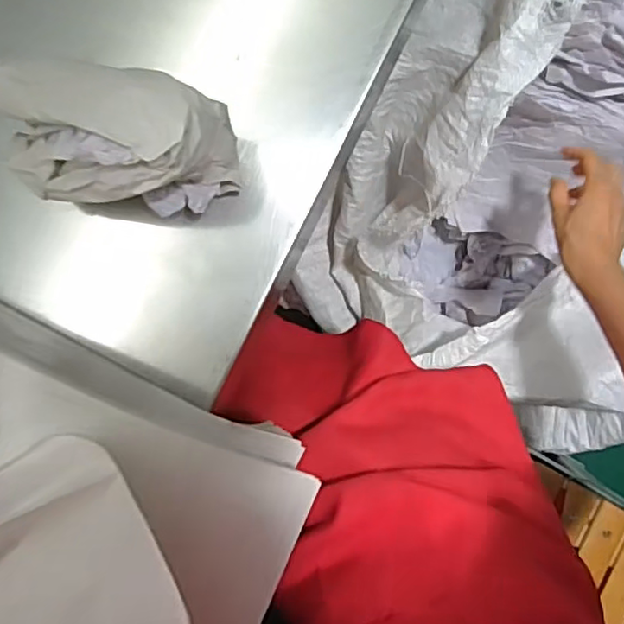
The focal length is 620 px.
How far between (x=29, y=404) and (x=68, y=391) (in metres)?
0.018

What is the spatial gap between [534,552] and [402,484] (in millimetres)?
96

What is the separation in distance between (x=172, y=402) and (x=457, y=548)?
0.202 meters

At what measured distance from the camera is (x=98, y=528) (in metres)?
0.319

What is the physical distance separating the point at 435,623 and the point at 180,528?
0.518 ft

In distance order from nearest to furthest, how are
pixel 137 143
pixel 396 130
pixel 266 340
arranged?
1. pixel 137 143
2. pixel 266 340
3. pixel 396 130

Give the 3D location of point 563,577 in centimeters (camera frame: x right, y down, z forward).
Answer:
(16.4, 16.9, 40.1)

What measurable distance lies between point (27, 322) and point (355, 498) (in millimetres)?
237

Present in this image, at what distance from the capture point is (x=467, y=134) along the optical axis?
0.560 meters

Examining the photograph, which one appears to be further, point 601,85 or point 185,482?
point 601,85

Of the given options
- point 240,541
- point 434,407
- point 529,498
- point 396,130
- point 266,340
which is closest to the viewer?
point 240,541

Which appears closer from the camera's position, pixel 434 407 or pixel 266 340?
pixel 434 407

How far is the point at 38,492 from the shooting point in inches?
12.33

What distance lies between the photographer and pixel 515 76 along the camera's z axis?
519 millimetres

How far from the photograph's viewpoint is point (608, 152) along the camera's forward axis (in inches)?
24.63

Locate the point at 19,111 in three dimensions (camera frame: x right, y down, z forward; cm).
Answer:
(-14.3, -10.2, 32.2)

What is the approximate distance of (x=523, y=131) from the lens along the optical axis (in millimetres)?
630

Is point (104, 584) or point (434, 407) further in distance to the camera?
point (434, 407)

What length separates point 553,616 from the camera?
1.231 ft

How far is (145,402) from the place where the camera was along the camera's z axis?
1.145 ft

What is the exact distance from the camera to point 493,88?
1.742 feet

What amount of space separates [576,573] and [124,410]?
0.305 m

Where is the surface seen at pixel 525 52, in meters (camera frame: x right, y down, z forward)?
(0.194, -0.236, 0.513)
